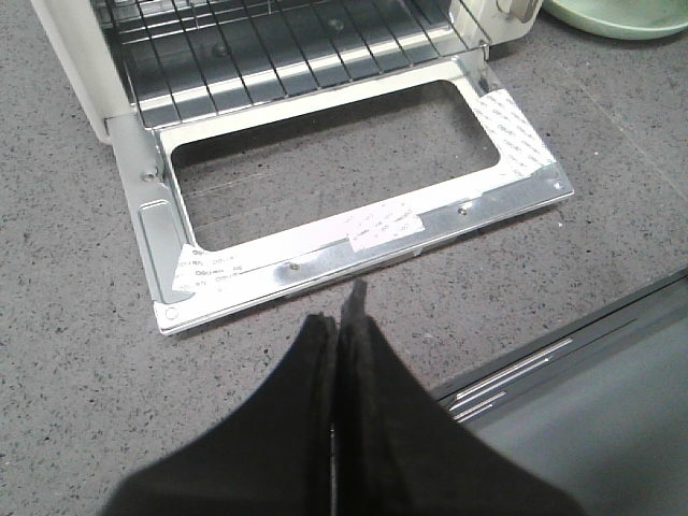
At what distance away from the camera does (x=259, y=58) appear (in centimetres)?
40.2

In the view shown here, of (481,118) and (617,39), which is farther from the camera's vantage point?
(617,39)

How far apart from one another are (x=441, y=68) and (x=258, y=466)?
15.60 inches

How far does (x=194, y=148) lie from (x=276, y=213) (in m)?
0.087

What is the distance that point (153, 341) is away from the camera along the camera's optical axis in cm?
32.8

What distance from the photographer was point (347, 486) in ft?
0.278

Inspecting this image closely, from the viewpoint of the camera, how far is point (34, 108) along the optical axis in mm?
419

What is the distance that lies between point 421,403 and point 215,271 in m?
0.250

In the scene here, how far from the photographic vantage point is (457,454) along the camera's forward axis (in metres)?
0.067

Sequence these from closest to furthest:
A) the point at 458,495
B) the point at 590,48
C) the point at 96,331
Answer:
the point at 458,495 < the point at 96,331 < the point at 590,48

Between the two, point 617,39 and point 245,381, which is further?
point 617,39

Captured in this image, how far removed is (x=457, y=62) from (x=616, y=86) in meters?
0.162

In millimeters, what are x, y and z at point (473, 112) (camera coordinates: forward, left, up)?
(397, -97, 91)

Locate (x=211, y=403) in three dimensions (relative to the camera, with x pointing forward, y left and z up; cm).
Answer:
(31.0, 7.8, -9.9)

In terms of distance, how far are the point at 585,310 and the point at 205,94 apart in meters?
0.304

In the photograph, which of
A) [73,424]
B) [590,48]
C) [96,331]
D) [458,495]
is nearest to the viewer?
[458,495]

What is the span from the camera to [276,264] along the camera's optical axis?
323 millimetres

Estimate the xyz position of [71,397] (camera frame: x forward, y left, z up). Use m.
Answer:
(0.307, 0.158, -0.094)

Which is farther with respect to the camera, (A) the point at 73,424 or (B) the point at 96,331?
(B) the point at 96,331

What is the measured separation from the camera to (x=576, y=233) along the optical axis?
15.31 inches

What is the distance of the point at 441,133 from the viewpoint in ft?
1.417

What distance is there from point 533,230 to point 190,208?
25.0 centimetres

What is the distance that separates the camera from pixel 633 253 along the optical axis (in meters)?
0.383
